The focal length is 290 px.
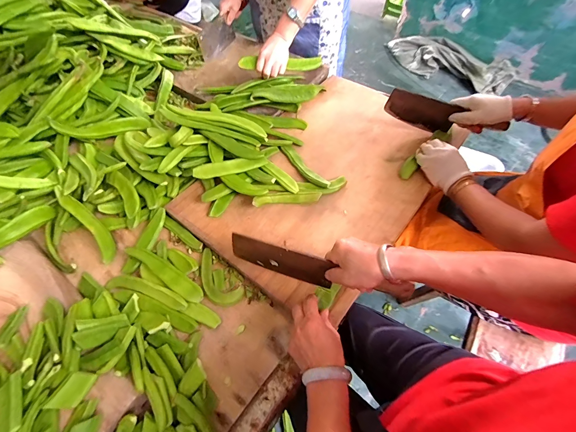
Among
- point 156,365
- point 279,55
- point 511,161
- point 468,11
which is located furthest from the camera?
point 468,11

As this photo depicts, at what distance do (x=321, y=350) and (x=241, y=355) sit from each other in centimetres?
15.4

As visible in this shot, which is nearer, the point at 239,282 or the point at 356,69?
the point at 239,282

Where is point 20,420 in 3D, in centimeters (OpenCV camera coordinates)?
(-34.9, 26.7, 37.9)

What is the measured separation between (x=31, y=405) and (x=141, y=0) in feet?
5.260

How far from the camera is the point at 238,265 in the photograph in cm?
54.3

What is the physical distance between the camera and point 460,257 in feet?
1.164

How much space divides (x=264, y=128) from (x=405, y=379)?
62.4 centimetres

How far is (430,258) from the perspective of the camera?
351 mm

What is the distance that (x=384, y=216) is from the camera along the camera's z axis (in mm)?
608

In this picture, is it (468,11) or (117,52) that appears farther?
(468,11)

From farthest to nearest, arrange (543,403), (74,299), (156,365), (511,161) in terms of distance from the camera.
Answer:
1. (511,161)
2. (74,299)
3. (156,365)
4. (543,403)

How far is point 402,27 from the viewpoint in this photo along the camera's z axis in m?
2.350

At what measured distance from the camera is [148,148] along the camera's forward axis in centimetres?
64.8

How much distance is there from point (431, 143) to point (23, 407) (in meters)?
0.831

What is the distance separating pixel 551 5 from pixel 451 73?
57.4 cm

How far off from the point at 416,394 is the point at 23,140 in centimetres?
96.4

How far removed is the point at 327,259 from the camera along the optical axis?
41.9 centimetres

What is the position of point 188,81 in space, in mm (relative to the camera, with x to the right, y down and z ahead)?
(-302, -408, 884)

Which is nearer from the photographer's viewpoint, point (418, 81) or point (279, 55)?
point (279, 55)

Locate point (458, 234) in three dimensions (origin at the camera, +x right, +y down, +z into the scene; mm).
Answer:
(367, 39, 627)

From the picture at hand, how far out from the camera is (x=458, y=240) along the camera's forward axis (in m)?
0.619

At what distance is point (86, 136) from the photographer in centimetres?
74.2
